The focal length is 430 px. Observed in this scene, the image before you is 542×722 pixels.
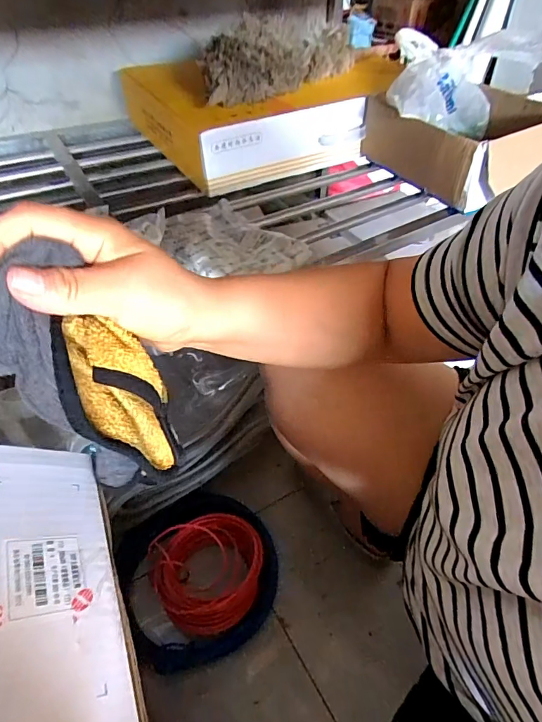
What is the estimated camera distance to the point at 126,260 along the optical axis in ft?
0.752

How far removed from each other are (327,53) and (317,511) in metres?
0.965

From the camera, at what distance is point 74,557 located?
0.845ft

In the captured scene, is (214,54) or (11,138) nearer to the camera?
(214,54)

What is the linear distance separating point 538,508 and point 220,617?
0.556 m

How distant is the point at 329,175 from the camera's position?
914 millimetres

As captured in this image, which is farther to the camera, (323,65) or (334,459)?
(323,65)

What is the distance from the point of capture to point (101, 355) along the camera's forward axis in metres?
0.228

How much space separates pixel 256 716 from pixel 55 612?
19.70 inches

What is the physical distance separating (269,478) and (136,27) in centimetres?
101.9

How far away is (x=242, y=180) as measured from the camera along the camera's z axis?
2.725 feet

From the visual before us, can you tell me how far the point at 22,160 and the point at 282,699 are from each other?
109.0 cm

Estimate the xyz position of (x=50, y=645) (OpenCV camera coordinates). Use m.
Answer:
(-0.112, 0.145, 0.216)

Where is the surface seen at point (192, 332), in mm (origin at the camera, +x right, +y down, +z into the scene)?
(-47, -17, 266)

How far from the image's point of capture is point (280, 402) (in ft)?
1.618

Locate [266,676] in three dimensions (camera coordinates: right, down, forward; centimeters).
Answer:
(-0.7, 45.7, 59.6)

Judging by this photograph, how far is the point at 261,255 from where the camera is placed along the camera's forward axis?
2.055 ft

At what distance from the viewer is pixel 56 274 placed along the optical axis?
0.219m

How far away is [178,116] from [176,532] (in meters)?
0.728

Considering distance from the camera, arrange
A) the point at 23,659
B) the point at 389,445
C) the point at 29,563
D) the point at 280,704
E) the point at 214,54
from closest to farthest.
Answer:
the point at 23,659
the point at 29,563
the point at 389,445
the point at 280,704
the point at 214,54

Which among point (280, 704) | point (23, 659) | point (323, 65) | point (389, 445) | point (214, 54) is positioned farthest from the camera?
point (323, 65)

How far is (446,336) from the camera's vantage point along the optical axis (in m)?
0.326

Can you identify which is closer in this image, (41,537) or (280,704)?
(41,537)
